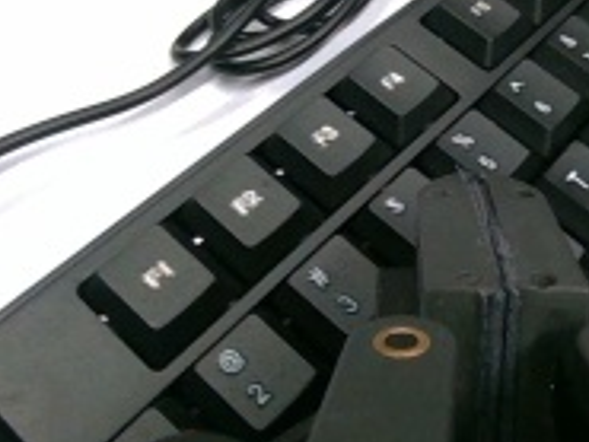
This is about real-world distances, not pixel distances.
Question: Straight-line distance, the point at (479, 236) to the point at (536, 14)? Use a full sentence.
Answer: The point at (536, 14) lies at a distance from the point at (479, 236) of about 8.4cm.

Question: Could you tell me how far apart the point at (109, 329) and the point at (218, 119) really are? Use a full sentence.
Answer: A straight line from the point at (109, 329) to the point at (218, 119) would be 5.8cm long.

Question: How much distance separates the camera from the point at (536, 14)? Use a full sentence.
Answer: Looking through the camera, the point at (536, 14) is about 14.6cm away.

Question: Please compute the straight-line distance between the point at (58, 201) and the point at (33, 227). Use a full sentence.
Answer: The point at (33, 227) lies at a distance from the point at (58, 201) of about 0.7cm.

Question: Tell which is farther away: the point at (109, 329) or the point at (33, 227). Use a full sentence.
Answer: Between the point at (109, 329) and the point at (33, 227), the one lying at greater depth is the point at (33, 227).

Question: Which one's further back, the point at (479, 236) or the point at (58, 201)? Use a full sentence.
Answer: From the camera's viewpoint, the farther of the point at (479, 236) and the point at (58, 201) is the point at (58, 201).

